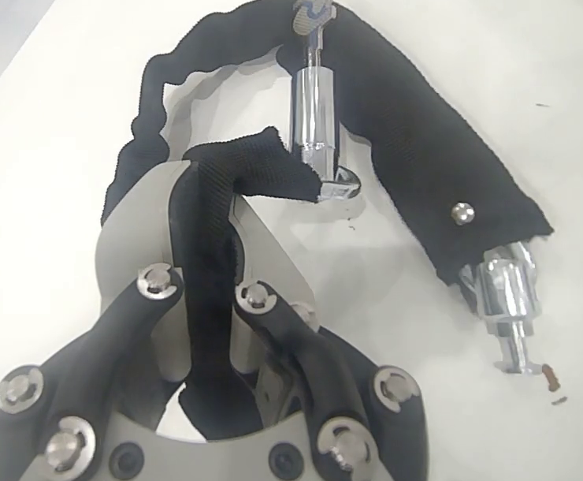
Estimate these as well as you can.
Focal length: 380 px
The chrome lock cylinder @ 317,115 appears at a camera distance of 13.5 cm.
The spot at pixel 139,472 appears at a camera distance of 5.8 cm.
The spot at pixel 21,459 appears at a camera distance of 5.6 cm.
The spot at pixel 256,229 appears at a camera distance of 10.6 cm.
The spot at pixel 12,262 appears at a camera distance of 24.1 cm.
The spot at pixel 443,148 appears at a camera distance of 13.8 cm.
